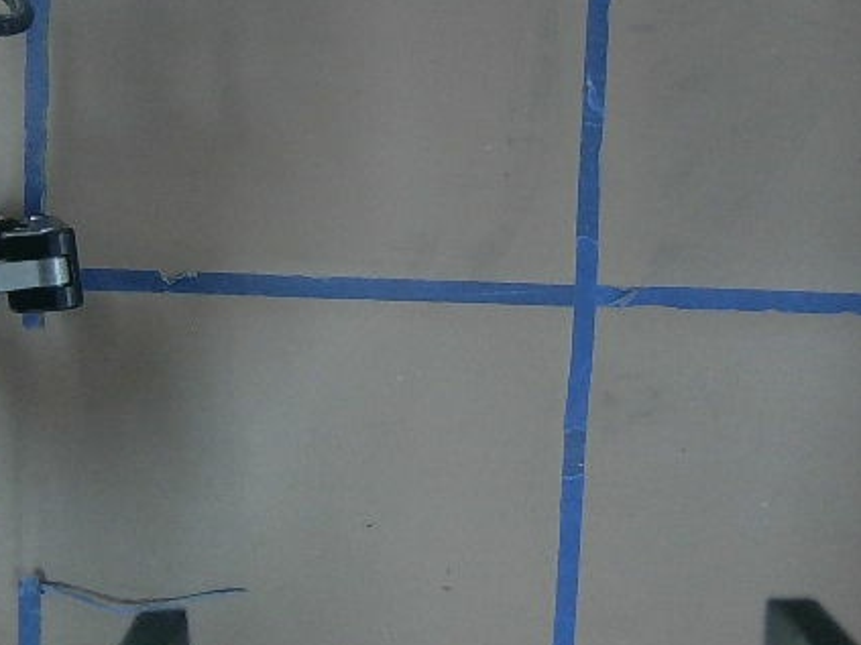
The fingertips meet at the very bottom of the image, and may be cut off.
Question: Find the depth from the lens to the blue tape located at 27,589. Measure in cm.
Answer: 43.7 centimetres

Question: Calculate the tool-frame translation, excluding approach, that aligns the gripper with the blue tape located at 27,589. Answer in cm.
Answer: left 18.7 centimetres, then down 11.0 centimetres

